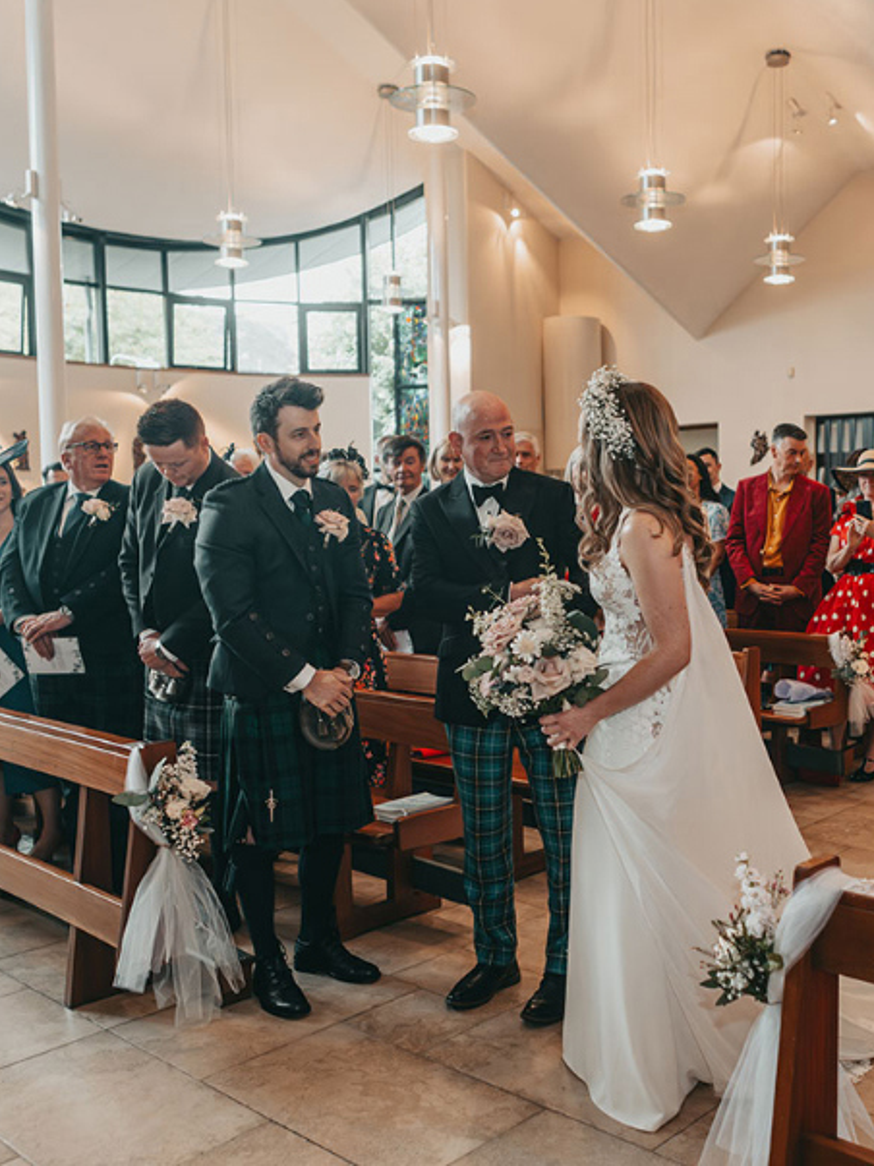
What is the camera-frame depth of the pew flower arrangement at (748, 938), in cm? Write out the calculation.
Edges: (776, 871), (731, 1003)
Actual size across the view ≈ 22.2 cm
Apparent size = √((776 − 731)² + (1003 − 871)²) = 139 px
Focal length ≈ 1080 px
Distance from the camera = focal length × actual size / apparent size = 1080 × 22.2 / 139 = 172.5 cm
